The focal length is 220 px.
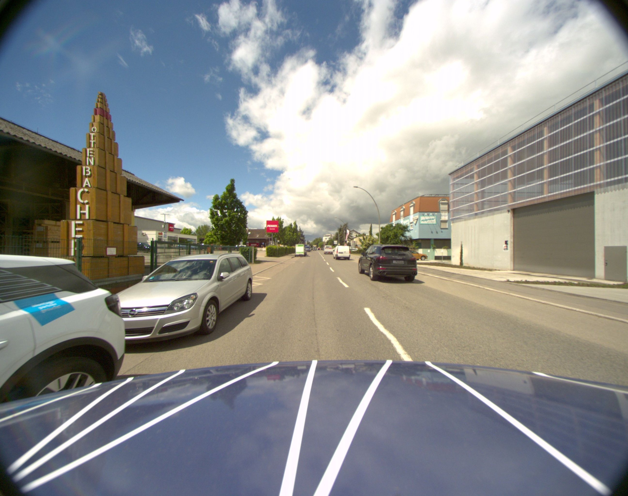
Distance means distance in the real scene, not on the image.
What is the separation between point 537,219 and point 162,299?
2683 cm

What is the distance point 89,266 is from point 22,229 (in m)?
16.2

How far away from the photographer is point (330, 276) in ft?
41.2

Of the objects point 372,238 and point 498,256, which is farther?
point 372,238

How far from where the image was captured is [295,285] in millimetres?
10180

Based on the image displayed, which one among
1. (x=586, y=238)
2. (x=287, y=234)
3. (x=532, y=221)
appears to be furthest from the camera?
(x=287, y=234)

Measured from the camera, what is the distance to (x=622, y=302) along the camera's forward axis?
257 inches

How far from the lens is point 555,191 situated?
17.3 meters

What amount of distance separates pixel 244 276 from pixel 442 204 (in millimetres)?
42999

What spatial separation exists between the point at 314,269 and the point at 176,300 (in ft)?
45.0

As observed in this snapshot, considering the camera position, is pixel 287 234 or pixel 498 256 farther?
pixel 287 234

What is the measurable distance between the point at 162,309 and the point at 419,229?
42.6 meters

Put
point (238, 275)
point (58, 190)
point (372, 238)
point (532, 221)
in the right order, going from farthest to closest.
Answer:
point (372, 238) > point (532, 221) > point (58, 190) > point (238, 275)

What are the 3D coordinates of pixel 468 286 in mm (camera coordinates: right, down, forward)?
(6640, 1573, 9568)

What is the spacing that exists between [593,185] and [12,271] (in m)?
39.2

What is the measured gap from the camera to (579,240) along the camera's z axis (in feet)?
52.6

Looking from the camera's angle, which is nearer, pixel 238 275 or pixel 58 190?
pixel 238 275

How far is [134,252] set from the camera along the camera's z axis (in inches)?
288

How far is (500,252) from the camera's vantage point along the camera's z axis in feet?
73.8

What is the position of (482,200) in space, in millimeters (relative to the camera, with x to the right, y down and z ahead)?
(18794, -5600, 24773)

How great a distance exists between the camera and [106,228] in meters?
6.85

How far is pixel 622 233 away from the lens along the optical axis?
13536mm

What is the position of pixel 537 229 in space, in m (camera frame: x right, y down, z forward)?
(19.18, -1.77, 19.00)
